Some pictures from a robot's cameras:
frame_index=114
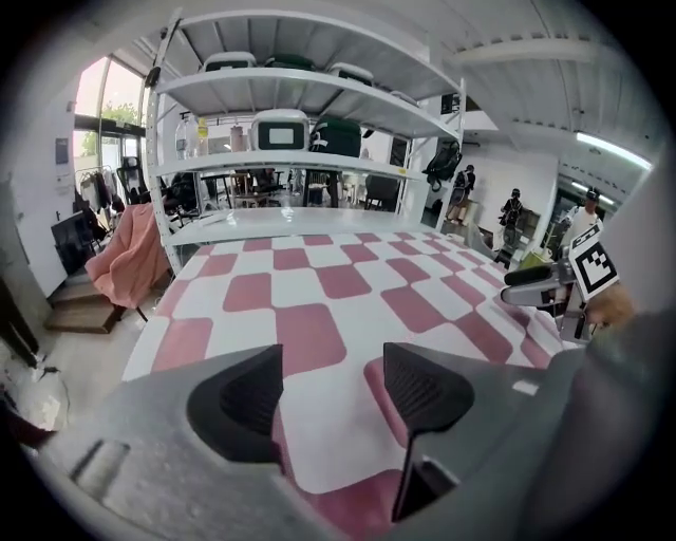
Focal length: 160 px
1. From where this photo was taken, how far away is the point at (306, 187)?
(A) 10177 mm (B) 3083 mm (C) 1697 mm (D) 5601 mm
C
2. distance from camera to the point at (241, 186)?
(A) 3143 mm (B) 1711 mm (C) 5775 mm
A
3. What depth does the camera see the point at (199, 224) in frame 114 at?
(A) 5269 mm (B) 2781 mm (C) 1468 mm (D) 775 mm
D
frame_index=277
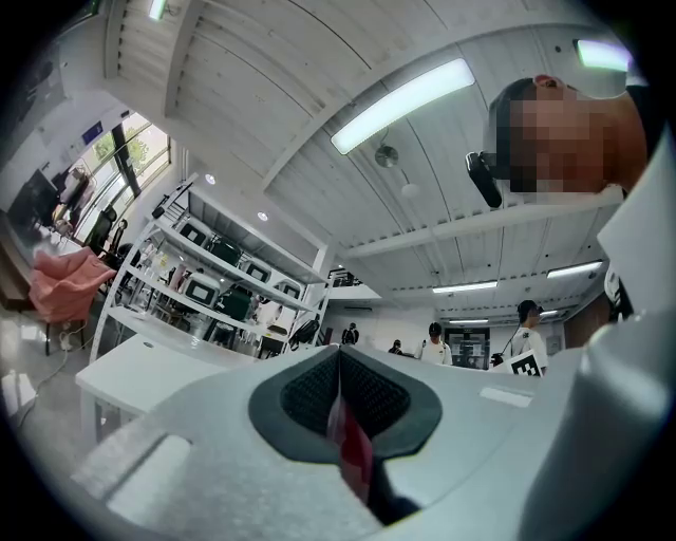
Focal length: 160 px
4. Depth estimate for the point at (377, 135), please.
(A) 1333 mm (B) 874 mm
A
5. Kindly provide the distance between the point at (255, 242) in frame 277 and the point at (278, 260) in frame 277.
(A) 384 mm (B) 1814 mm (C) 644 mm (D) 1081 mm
A
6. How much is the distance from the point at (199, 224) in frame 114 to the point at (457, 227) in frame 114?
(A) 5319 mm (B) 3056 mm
A
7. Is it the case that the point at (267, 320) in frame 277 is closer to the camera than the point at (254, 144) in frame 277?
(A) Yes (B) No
B
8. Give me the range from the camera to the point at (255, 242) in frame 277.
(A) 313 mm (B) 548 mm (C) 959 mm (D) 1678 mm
D
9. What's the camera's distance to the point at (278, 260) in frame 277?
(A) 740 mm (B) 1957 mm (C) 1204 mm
B
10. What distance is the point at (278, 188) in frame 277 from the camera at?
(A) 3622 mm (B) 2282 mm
B
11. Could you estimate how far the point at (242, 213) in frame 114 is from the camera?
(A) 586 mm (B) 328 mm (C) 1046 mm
C
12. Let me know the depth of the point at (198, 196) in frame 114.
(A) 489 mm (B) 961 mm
B
